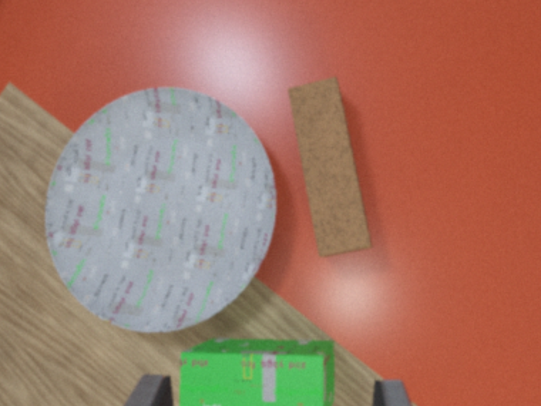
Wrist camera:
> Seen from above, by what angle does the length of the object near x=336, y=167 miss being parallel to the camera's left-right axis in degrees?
80
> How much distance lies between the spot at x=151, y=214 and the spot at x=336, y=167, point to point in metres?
0.19
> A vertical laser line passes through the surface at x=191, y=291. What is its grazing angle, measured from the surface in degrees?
62
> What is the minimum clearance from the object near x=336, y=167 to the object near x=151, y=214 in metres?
0.03
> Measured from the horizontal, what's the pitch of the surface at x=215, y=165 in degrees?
0
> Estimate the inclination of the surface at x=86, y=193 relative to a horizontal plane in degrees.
29
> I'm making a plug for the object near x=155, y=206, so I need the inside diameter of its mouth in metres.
0.22
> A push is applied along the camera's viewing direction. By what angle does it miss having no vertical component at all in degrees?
74
